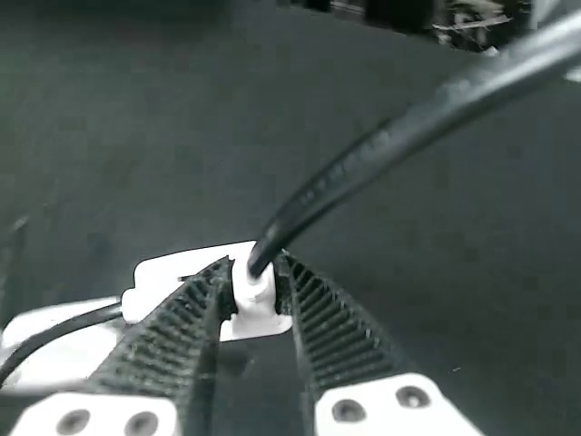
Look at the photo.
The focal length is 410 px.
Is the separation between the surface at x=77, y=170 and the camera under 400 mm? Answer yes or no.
yes
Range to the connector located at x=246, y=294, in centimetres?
about 11.8 cm
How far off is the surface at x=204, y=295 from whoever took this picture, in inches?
about 4.3 in
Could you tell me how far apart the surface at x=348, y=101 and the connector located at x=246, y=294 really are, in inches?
about 7.4 in
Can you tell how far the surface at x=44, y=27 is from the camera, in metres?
about 0.276 m
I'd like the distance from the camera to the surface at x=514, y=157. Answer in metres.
about 0.262 m
